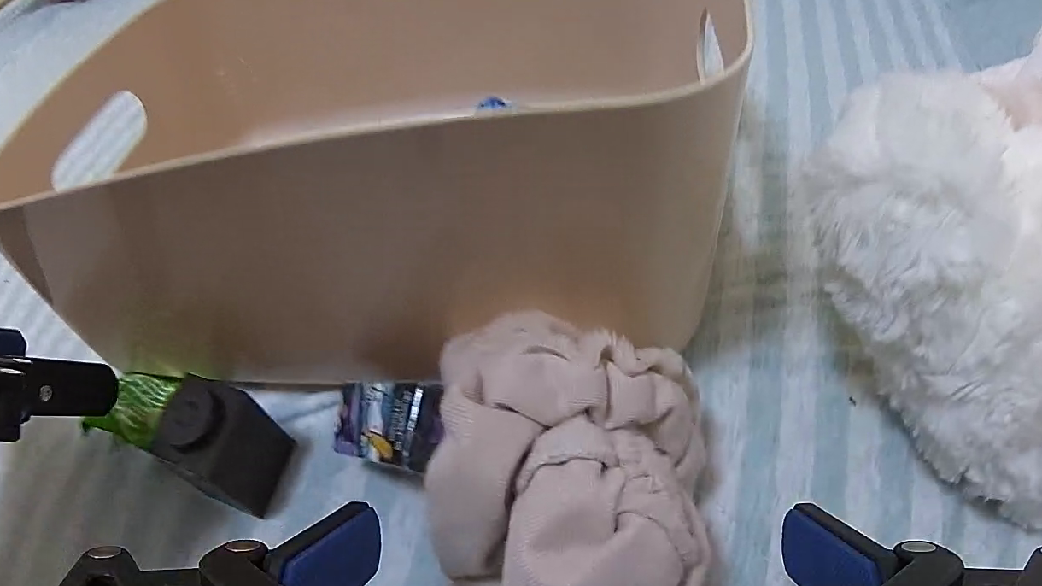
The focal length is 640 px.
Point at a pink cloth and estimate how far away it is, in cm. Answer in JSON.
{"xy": [567, 462], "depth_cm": 14.7}
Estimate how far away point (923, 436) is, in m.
0.189
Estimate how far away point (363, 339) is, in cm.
19.7
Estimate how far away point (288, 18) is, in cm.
28.8
